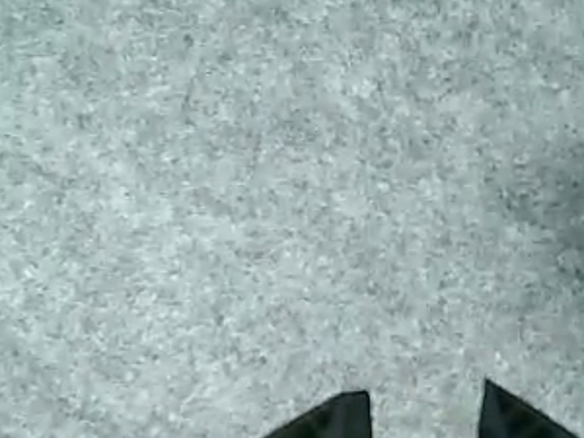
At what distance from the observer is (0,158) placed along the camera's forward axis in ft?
0.697

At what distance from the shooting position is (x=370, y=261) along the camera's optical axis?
0.197 metres

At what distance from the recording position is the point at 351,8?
7.54 inches

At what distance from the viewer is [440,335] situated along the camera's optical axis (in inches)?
7.66

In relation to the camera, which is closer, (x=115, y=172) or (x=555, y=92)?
(x=555, y=92)

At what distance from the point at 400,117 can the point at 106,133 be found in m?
0.066

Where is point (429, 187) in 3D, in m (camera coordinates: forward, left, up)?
(0.192, -0.030, 0.007)

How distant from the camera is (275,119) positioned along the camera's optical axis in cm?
19.8

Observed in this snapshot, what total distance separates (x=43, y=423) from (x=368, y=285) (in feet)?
0.280

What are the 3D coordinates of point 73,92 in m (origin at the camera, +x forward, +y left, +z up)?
(0.207, 0.048, 0.028)

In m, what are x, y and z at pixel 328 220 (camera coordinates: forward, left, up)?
(0.198, -0.008, 0.000)

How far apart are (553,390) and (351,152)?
0.230 feet

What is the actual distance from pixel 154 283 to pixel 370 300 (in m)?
0.050

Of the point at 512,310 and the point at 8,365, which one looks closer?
the point at 512,310

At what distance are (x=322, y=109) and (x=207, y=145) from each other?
27 mm

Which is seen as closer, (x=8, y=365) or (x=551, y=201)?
(x=551, y=201)

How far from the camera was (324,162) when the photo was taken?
0.645 ft

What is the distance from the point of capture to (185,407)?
21.0 cm

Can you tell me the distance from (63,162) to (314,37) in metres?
0.064

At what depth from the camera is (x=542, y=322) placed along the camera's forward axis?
0.189 meters

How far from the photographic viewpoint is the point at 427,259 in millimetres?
194
